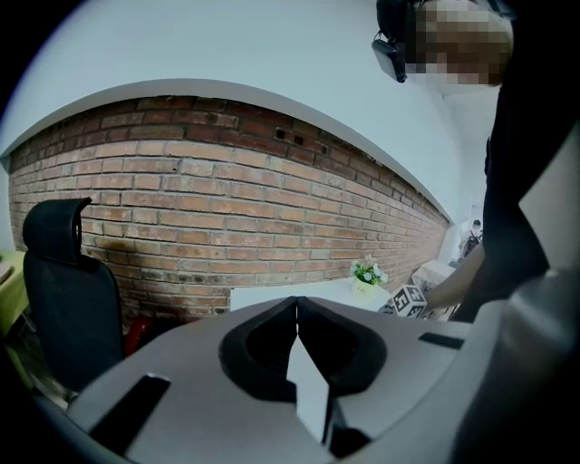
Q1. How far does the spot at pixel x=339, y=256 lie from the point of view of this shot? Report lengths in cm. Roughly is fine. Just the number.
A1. 71

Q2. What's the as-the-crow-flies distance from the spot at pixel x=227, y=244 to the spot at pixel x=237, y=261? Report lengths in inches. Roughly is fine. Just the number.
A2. 3

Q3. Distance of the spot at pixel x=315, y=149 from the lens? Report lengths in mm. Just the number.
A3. 504

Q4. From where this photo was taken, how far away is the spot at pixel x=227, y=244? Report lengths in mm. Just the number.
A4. 480

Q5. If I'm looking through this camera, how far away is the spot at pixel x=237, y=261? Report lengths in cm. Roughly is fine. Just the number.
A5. 51

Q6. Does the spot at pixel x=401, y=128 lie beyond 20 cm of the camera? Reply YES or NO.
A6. YES

